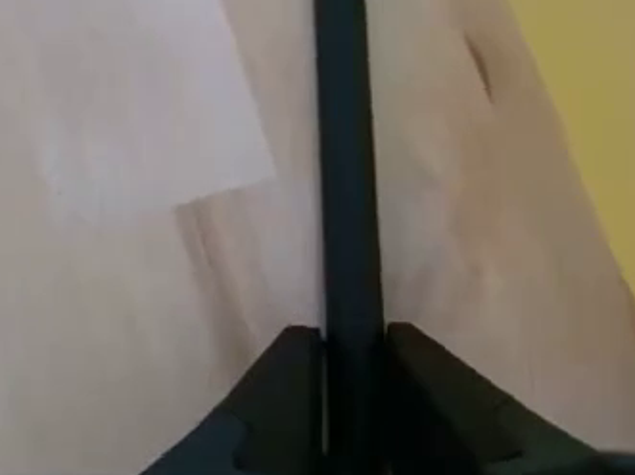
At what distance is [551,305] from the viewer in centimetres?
11.1

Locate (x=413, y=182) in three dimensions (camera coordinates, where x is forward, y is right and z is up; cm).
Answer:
(11.2, 1.7, 1.0)

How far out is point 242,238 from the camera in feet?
0.36

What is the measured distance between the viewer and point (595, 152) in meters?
0.12

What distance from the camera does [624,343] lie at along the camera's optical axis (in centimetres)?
11.1

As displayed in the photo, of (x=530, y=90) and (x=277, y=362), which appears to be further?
(x=530, y=90)

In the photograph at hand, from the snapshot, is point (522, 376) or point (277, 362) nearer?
point (277, 362)

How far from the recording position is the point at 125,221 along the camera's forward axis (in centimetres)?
10.7

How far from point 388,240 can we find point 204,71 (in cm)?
4.5

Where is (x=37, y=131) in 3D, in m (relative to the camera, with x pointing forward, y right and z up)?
(0.108, -0.050, 0.019)

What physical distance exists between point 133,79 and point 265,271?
0.04m

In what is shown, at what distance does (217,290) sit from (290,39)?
4.7 cm

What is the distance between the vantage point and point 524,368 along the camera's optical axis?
0.358ft

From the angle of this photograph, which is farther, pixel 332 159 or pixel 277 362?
pixel 332 159

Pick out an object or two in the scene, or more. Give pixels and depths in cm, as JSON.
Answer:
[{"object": "wooden table", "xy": [33, 290], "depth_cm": 10.5}, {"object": "thin black pen", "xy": [342, 135], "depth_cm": 10.8}]

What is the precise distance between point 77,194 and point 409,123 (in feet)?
0.20

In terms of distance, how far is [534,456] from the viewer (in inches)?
2.44

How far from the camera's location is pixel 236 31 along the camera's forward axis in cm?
11.3
